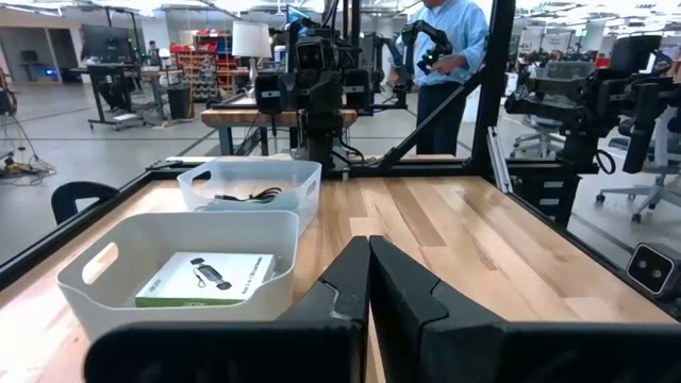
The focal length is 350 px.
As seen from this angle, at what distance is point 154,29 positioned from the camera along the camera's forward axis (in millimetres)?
4430

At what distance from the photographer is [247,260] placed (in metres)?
0.380

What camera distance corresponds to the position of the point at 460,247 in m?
0.482

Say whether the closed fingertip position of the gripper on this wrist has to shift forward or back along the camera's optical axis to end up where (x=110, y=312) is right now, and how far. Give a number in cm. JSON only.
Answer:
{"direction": "forward", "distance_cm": 17.8}

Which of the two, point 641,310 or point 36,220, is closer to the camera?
point 641,310

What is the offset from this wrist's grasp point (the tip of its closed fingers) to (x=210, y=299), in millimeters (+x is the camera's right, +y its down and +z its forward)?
(-134, 79, 210)

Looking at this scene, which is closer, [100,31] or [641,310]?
[641,310]

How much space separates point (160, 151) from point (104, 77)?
1.865 m

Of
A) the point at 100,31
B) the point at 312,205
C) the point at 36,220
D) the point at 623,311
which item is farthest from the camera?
the point at 100,31

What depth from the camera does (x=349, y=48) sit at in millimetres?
607

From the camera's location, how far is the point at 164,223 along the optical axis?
403 millimetres

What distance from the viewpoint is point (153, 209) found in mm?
586

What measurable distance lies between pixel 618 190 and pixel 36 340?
3.707 metres

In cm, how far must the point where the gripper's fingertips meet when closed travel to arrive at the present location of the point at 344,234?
40.3

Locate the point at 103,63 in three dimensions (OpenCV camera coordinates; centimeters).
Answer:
(-302.6, -165.9, 430.9)

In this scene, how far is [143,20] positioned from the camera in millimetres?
4382

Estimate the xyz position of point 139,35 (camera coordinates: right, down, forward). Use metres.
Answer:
(-2.649, -2.072, 4.448)

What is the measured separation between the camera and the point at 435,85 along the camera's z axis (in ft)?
5.736

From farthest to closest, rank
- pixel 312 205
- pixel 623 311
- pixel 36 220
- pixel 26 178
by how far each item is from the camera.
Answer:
pixel 26 178 > pixel 36 220 > pixel 312 205 > pixel 623 311

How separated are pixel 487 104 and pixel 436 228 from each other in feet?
1.126

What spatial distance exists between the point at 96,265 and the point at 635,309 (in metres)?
0.581

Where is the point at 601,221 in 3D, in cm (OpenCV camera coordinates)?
(191.1, 20.2, 251.8)

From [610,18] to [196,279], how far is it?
15.596 feet

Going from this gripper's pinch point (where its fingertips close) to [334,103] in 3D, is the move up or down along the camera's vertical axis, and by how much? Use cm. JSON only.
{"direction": "up", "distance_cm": 17.6}

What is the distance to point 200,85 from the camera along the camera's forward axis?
470.9 cm

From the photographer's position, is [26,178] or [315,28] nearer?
[315,28]

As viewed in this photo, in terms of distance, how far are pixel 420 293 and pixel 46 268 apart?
0.510 metres
